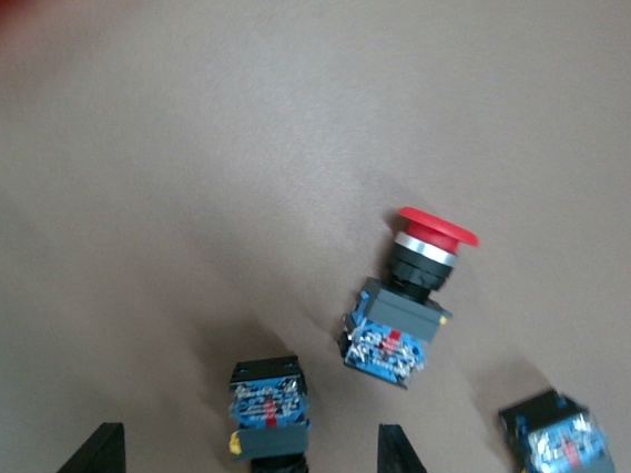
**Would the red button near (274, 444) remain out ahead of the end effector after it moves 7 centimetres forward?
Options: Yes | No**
No

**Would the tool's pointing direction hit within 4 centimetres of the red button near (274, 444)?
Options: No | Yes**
Yes

